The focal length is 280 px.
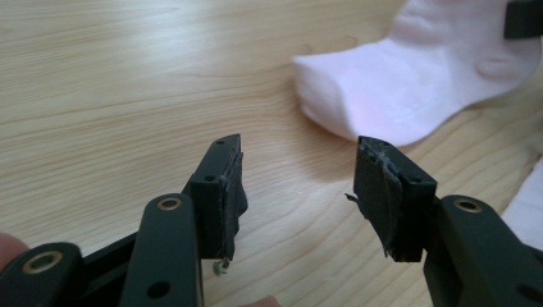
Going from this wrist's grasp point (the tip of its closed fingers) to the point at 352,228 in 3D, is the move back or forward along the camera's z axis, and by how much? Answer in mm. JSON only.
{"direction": "forward", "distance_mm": 18}

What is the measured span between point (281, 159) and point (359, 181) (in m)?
0.05

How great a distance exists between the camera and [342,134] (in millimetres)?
153

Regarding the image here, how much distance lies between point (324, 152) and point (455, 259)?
94mm

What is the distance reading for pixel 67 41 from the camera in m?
0.15

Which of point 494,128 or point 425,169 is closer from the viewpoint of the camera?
point 425,169

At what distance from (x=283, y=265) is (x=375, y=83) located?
129 millimetres

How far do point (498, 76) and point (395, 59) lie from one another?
70mm

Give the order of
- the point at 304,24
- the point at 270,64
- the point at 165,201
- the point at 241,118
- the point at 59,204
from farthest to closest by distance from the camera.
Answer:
the point at 304,24, the point at 270,64, the point at 241,118, the point at 59,204, the point at 165,201

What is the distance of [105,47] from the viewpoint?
15.5 centimetres

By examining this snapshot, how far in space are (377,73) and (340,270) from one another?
0.428 ft

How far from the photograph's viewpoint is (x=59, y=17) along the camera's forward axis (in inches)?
6.28

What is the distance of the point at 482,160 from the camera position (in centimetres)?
17.3

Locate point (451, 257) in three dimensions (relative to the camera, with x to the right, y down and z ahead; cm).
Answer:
(3.9, 2.3, 6.1)

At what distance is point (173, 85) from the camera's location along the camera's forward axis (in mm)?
152

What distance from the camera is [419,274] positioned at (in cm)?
12.7

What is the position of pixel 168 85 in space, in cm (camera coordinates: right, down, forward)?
(-5.6, -3.7, 15.1)

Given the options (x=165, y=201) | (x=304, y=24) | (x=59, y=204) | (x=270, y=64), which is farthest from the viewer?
(x=304, y=24)

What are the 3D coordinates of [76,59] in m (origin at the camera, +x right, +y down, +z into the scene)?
(-0.104, -0.050, 0.147)

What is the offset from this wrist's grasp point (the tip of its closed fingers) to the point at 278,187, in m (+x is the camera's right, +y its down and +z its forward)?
(-0.006, 0.009, 0.020)

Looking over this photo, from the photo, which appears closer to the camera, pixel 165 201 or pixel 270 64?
pixel 165 201

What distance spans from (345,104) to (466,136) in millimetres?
98

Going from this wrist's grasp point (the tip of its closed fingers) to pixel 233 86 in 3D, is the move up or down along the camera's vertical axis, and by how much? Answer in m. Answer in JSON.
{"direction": "up", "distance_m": 0.046}

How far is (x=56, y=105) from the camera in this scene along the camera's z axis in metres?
0.13

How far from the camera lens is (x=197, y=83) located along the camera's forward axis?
0.511 feet

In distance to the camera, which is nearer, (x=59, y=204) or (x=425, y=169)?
(x=59, y=204)

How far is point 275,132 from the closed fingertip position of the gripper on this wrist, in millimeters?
42
